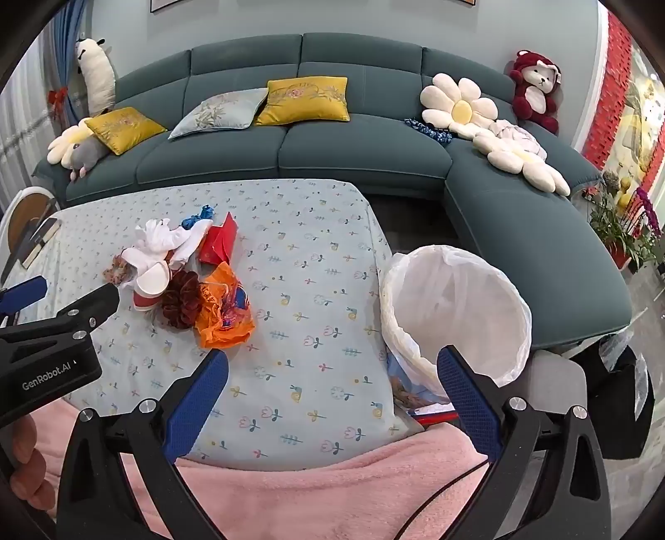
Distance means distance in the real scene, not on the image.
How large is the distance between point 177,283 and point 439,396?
416mm

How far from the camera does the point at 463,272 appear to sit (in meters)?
0.420

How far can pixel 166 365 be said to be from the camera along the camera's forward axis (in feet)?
0.936

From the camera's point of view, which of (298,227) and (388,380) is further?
(298,227)

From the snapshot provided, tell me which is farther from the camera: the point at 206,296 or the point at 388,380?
the point at 206,296

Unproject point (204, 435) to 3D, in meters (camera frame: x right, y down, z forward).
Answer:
(-0.152, 0.184, 0.235)

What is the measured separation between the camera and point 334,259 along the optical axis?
424 mm

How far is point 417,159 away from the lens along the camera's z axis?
907 mm

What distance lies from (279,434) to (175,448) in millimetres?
230

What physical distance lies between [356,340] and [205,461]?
249 mm

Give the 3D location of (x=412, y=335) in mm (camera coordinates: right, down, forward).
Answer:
(163, 116, 514)

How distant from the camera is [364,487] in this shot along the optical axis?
18.5 cm

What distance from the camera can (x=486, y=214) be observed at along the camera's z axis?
686mm

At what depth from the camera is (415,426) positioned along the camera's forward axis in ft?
0.960

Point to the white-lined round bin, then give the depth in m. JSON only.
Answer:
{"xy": [455, 308], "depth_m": 0.472}

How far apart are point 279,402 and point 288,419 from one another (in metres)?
0.024

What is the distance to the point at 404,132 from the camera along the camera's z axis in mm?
973

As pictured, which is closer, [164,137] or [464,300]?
[464,300]
